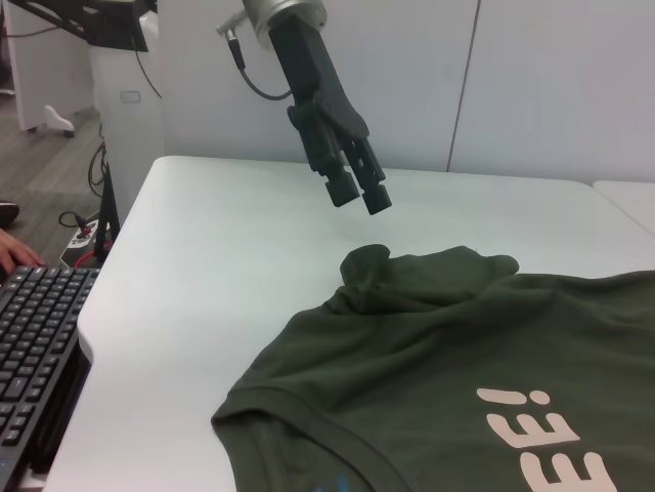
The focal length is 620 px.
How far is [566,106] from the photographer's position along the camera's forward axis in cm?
83.4

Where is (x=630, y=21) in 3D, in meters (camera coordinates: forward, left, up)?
(0.782, -0.371, 0.283)

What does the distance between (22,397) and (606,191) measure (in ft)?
2.447

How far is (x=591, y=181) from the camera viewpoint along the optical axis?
0.889m

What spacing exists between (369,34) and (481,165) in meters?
0.240

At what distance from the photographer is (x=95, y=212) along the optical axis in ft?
7.789

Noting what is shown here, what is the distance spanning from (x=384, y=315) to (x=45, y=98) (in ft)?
10.126

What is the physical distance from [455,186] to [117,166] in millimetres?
1140

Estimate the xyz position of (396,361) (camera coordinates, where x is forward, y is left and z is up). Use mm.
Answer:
(440, -45, -80)

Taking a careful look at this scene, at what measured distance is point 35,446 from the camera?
23.60 inches

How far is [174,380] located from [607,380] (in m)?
0.310

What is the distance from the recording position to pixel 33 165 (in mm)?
2749

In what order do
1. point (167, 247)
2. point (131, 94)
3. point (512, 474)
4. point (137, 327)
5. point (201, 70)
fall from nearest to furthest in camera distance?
1. point (512, 474)
2. point (137, 327)
3. point (167, 247)
4. point (201, 70)
5. point (131, 94)

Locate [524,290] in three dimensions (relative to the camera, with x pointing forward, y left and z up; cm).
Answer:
(51.9, -15.9, -3.6)

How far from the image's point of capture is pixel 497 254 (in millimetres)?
639

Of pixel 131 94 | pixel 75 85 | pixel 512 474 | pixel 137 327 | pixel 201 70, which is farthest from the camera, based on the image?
pixel 75 85

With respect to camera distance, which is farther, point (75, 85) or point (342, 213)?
point (75, 85)

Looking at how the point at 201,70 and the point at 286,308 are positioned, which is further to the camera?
the point at 201,70

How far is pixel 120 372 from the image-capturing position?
0.427 m

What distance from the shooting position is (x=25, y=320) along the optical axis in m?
0.759

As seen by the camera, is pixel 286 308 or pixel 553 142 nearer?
pixel 286 308

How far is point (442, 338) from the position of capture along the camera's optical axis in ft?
1.544

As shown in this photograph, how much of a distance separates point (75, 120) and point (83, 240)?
1721mm
